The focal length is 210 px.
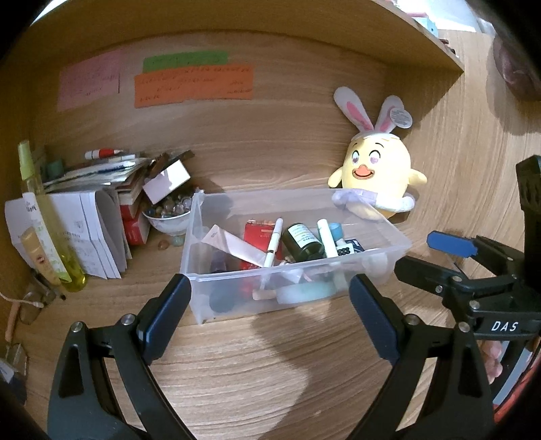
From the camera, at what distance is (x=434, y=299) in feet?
0.707

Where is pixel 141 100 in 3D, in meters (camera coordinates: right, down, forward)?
(-0.216, -0.198, 0.257)

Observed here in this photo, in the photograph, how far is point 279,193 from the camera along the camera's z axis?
1.011 feet

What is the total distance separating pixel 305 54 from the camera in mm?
298

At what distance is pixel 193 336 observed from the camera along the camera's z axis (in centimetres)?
18.1

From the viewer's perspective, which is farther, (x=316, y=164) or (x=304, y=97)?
(x=316, y=164)

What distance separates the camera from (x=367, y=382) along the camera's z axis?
0.452 ft

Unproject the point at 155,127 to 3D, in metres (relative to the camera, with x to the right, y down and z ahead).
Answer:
(-0.196, -0.156, 0.291)

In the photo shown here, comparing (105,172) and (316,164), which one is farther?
(316,164)

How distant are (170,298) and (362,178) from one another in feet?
1.176

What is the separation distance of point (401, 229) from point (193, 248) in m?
0.389

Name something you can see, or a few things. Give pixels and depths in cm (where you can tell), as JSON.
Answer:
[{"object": "clear plastic bin", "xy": [392, 234]}, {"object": "white pen", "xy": [273, 247], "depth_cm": 24.9}, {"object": "dark green bottle", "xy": [303, 242], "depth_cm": 26.0}, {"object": "red pack", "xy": [257, 234], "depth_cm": 29.3}, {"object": "yellow-green spray bottle", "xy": [51, 230]}]

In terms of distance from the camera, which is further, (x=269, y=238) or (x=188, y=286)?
(x=269, y=238)

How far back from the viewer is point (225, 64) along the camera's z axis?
27.3 centimetres

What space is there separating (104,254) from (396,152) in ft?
1.588

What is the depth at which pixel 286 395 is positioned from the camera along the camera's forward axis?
134 mm

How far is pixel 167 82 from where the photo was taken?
258mm

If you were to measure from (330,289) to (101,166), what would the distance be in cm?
33.5
